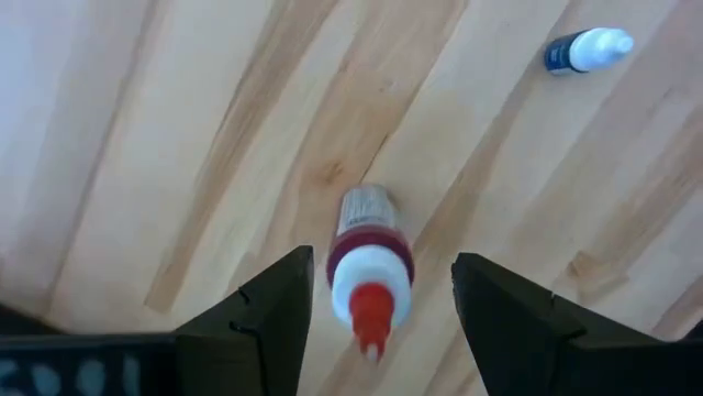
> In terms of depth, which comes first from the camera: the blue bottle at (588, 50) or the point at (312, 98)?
The blue bottle at (588, 50)
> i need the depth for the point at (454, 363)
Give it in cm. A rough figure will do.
24 cm
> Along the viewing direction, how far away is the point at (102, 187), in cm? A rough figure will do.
21 cm
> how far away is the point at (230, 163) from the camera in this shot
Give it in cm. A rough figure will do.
20 cm
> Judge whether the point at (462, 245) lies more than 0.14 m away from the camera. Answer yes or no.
Yes
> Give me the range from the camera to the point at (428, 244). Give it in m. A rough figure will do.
0.21 m
